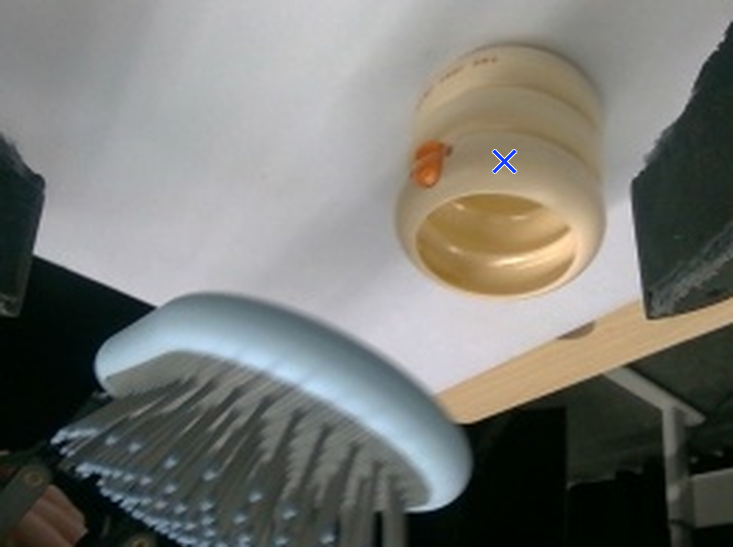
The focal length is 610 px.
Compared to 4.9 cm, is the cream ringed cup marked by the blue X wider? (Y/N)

Y.

